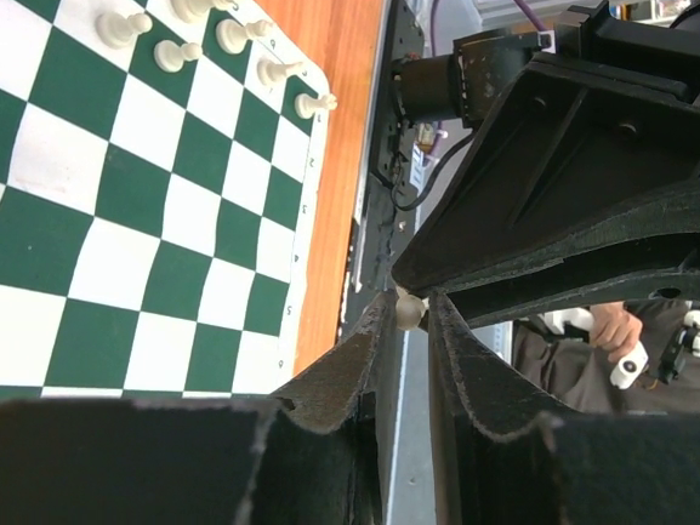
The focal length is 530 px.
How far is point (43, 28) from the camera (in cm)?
21.8
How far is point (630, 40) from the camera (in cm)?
15.2
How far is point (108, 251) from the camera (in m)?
0.241
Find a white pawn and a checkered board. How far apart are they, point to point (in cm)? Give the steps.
White pawn: pixel (174, 55), depth ≈ 27.4 cm
Checkered board: pixel (106, 180), depth ≈ 24.1 cm
Difference across the image ≈ 7.1 cm
Depth difference = 27.4 − 24.1 = 3.3 cm
Total distance = √(difference across the image² + depth difference²) = √(7.1² + 3.3²) = 7.8 cm
